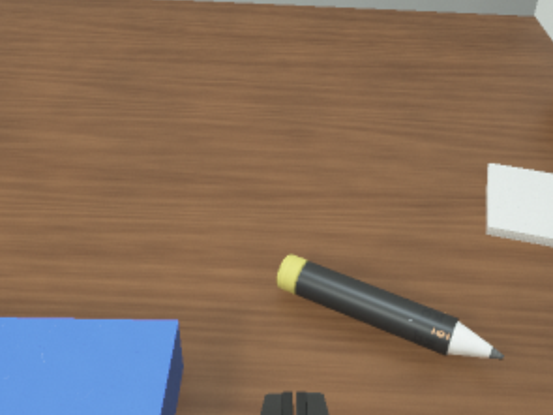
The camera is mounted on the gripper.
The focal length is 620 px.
Going by depth from the camera, is the tile at pixel [544, 209] the nearer one relative to the marker at pixel [381, 308]?
[A] Yes
[B] No
=> B
Would you say the spot at pixel [126, 42] or the spot at pixel [447, 367] is farther from the camera?
[A] the spot at pixel [447, 367]
[B] the spot at pixel [126, 42]
=> B
Camera-to-spot at pixel [522, 213] range?
[A] 36.9 cm
[B] 75.3 cm
[C] 18.0 cm
[D] 153.8 cm
=> A
Depth of the spot at pixel [120, 404] from the viewer?
[A] 24.0 cm
[B] 44.3 cm
=> A
So how far away from us is the spot at pixel [235, 391] in this picture?
[A] 50.3 cm
[B] 28.2 cm
[C] 8.8 cm
[D] 15.8 cm
=> B
From the marker at pixel [381, 308], how far is the tile at pixel [544, 209]?
[A] 51.9 cm
[B] 14.2 cm
[C] 21.9 cm
[D] 33.7 cm
=> B
From this vantage point, how far off is the spot at pixel [486, 72]?
[A] 32.4 cm
[B] 52.4 cm
=> B
What's the depth of the spot at pixel [390, 83] in this frame?
[A] 27.5 cm
[B] 50.5 cm
[C] 92.7 cm
=> B
